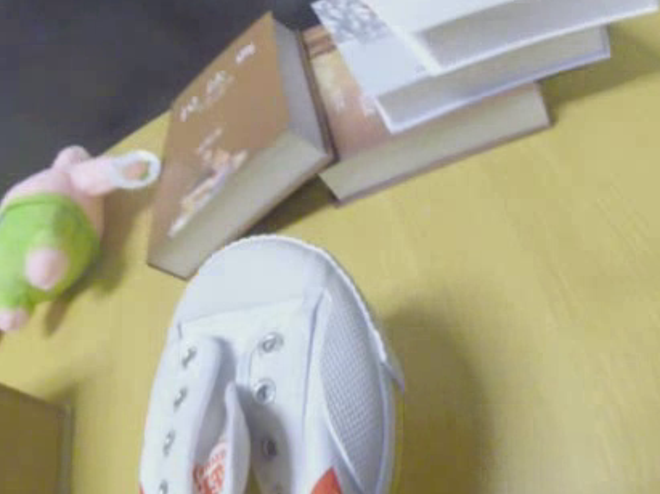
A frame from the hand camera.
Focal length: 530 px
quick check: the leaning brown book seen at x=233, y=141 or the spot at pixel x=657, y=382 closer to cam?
the spot at pixel x=657, y=382
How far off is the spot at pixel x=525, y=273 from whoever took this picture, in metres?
roughly 0.280 metres
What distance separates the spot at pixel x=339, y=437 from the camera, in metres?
roughly 0.132 metres
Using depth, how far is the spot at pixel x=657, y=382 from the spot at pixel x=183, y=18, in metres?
roughly 0.758 metres
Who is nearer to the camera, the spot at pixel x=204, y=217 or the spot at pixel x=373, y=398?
the spot at pixel x=373, y=398
